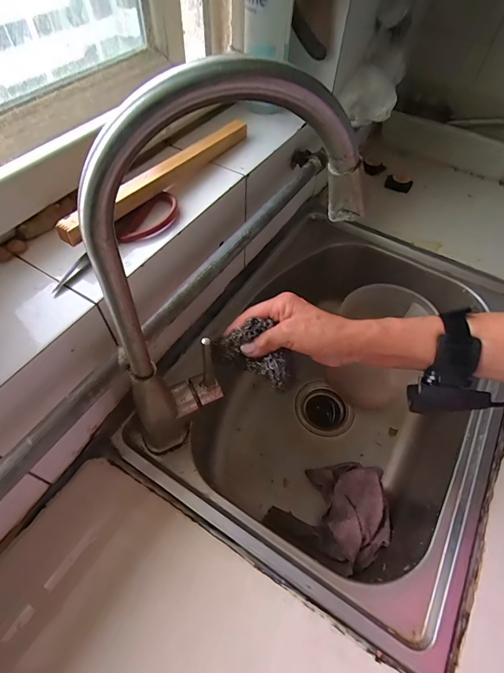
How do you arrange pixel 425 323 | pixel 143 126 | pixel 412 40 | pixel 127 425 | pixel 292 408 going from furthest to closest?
pixel 412 40
pixel 292 408
pixel 127 425
pixel 425 323
pixel 143 126

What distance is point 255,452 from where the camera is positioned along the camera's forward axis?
615 mm

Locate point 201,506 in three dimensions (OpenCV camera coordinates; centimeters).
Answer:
(-5.5, 18.4, 38.6)

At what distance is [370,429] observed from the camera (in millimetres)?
650

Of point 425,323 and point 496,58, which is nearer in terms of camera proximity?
point 425,323

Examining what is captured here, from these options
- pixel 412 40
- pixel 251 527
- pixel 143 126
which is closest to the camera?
pixel 143 126

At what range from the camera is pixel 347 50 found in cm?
50.7

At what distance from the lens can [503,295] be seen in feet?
1.92

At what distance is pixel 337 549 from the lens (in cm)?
49.9

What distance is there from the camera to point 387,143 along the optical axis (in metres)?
0.80

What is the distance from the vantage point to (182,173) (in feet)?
1.54

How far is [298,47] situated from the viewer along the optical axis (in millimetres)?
513

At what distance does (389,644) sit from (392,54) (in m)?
0.75

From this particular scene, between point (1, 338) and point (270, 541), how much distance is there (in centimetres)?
34.2

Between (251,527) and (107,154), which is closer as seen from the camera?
(107,154)

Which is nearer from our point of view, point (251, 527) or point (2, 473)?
point (2, 473)

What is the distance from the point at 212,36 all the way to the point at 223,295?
0.39 meters

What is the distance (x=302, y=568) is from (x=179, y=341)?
1.011 ft

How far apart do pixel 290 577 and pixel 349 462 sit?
0.27 metres

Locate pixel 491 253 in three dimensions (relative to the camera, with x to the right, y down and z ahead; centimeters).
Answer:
(51.6, -17.9, 76.8)

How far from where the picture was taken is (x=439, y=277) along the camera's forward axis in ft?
2.02

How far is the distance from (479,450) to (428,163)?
0.66 meters

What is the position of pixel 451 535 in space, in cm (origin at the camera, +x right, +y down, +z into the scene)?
(21.4, 21.3, 38.2)
